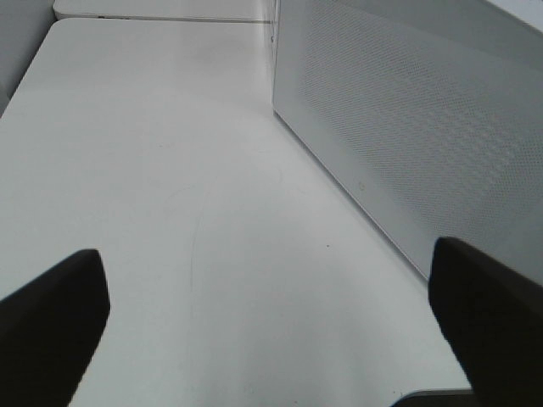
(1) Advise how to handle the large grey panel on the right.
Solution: Gently, without scraping its surface.
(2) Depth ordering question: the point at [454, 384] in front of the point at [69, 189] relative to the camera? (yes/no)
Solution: yes
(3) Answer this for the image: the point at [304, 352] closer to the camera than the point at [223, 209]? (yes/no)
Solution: yes
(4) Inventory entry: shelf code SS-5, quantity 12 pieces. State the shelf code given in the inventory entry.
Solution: SS-5
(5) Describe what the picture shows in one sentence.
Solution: A mostly bare white surface with a large grey, finely textured panel standing on the right, and dark gripper fingers at the lower corners.
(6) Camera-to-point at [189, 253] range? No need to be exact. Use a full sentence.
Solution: The distance between the camera and the point at [189, 253] comes out to 40 centimeters.
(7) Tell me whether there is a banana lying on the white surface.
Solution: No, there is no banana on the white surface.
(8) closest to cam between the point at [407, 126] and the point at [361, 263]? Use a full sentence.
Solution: The nearer to the camera, of the point at [407, 126] and the point at [361, 263], is the point at [407, 126].
